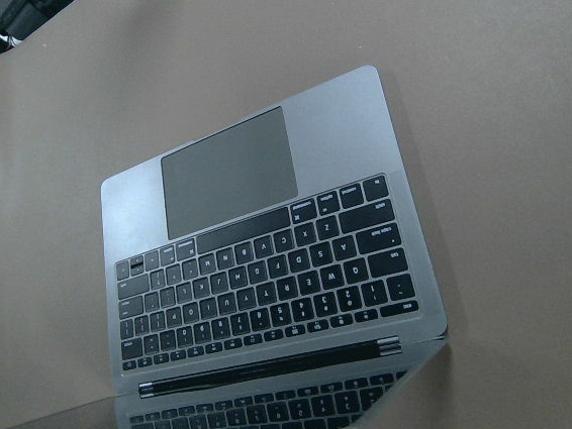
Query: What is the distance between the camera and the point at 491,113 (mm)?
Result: 328 millimeters
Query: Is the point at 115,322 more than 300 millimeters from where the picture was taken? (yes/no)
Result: Yes
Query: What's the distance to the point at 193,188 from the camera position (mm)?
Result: 427 millimeters
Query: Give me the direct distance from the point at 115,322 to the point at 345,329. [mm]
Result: 230 millimeters
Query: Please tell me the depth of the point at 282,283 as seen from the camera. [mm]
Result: 366 millimeters
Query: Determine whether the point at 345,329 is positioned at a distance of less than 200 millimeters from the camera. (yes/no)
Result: No
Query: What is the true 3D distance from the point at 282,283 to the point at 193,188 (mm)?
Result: 129 millimeters
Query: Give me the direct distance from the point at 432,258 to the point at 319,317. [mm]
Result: 91 millimeters
